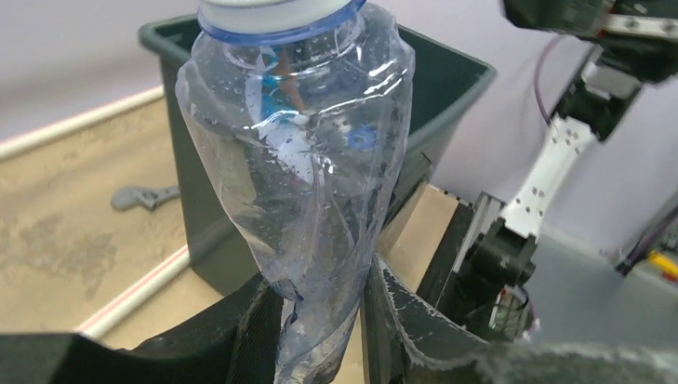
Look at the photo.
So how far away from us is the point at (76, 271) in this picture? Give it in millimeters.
547mm.
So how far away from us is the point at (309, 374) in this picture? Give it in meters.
Somewhere near 0.131m.
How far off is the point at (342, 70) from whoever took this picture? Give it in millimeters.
It's 81mm away.
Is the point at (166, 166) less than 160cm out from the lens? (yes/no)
yes
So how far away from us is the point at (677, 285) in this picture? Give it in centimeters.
It's roughly 76.4cm from the lens.
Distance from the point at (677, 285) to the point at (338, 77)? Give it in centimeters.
Around 97.6cm, point to point.
